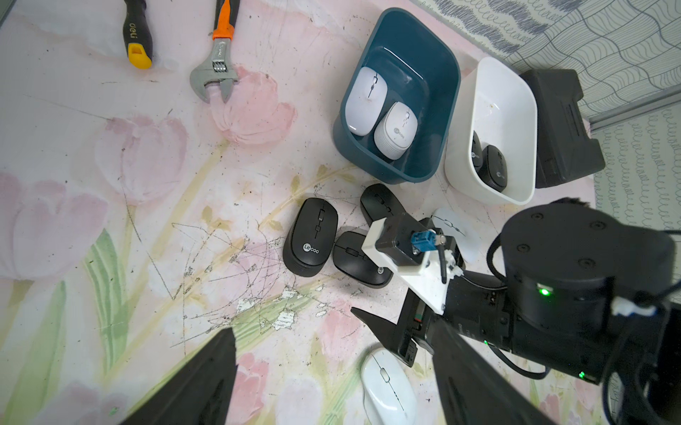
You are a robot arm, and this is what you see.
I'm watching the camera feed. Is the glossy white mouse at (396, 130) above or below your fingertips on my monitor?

above

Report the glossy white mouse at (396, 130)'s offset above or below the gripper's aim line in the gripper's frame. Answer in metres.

0.020 up

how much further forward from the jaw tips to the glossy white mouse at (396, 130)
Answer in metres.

0.317

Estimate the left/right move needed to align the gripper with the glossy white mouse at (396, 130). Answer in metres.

0.093 to the right

